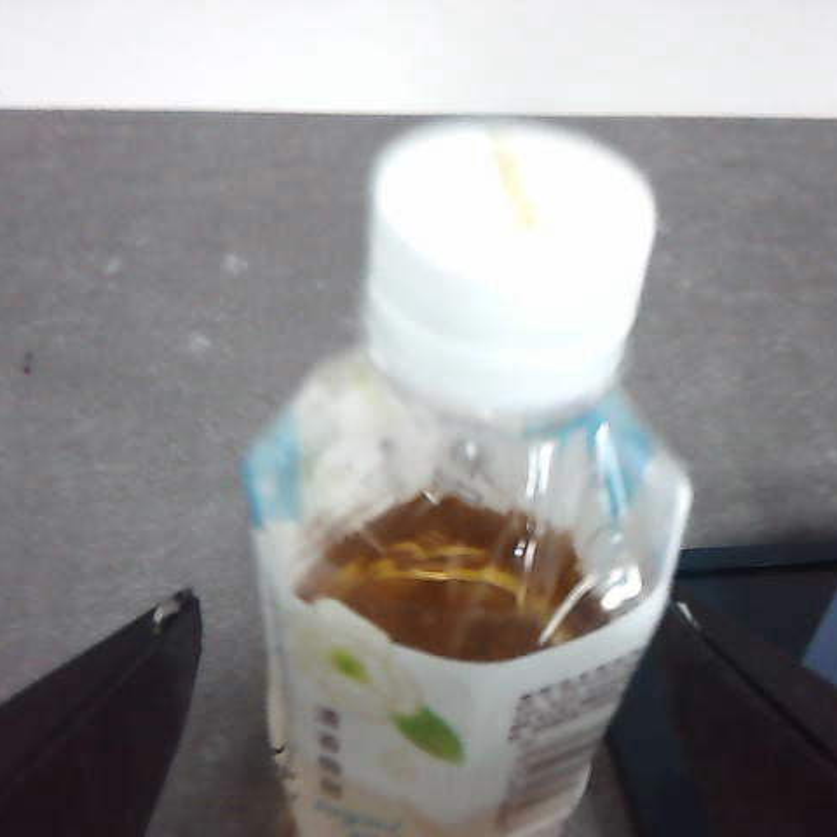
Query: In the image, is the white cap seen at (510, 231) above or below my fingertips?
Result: above
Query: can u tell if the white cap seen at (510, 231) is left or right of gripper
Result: right
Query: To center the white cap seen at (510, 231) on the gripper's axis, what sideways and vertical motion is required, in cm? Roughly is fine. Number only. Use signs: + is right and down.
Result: 1, -6
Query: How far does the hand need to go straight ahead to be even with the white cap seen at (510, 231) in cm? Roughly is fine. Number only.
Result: 2
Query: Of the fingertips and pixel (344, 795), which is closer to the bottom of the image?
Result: pixel (344, 795)
